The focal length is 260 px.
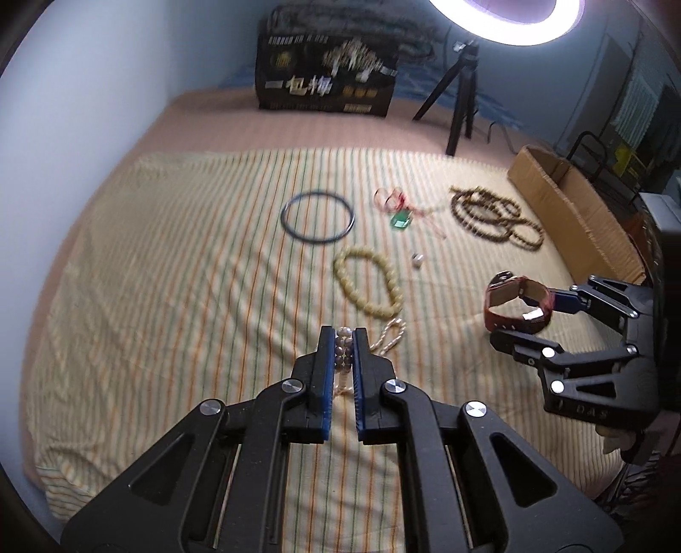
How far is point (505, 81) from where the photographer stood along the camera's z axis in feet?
3.79

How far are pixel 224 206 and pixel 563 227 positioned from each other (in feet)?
1.31

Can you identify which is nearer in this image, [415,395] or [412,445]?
[412,445]

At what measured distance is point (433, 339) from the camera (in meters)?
0.19

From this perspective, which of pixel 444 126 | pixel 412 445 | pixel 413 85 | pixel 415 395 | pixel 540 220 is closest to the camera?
pixel 412 445

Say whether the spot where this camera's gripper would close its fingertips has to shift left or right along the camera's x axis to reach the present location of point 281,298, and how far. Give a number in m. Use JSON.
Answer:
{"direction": "left", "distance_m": 0.045}

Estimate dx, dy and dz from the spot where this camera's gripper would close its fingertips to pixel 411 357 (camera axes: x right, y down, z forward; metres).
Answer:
(0.051, 0.030, 0.048)

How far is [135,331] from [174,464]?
0.17 meters

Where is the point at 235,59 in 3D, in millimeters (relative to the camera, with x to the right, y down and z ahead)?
(-351, -696, 611)

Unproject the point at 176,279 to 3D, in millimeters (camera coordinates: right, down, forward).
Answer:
(-140, 9, 192)

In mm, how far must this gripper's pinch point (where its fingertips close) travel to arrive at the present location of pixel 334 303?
68

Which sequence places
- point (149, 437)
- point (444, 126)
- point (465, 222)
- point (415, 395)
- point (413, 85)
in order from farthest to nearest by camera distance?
point (413, 85), point (444, 126), point (465, 222), point (149, 437), point (415, 395)

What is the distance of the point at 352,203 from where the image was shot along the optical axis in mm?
263

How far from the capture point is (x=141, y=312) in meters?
0.17

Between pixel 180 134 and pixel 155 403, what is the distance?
0.39 meters

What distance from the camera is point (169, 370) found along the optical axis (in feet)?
0.50

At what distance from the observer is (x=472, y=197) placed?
0.973ft

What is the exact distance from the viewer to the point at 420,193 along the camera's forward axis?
0.28 meters

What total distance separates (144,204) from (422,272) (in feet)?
1.00

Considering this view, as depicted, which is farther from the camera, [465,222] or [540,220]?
[540,220]

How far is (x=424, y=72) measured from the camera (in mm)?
808

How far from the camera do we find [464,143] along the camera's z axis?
15.74 inches

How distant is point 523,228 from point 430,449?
328 mm

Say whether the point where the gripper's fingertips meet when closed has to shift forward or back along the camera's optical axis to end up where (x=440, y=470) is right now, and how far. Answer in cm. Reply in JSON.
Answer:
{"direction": "back", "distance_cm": 9.0}

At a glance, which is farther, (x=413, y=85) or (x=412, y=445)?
(x=413, y=85)

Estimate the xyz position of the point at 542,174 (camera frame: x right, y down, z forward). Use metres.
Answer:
(0.269, -0.126, 0.258)

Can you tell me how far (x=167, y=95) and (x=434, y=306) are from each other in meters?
0.62
